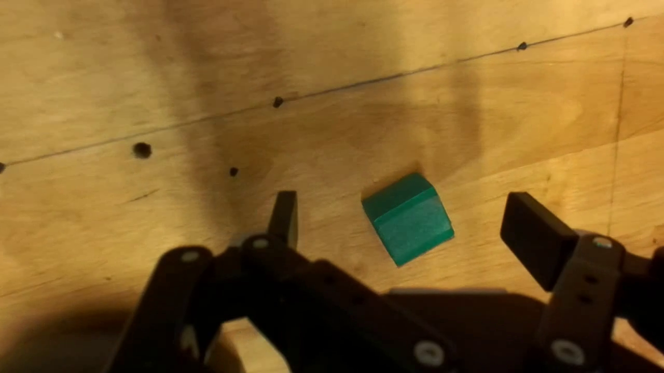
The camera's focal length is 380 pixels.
### depth of the green block @ (404, 209)
Use metres. Round it. Format: JSON
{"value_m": 0.22}

### the green block @ (404, 209) how wide
Use metres. Round it. Format: JSON
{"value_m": 0.04}

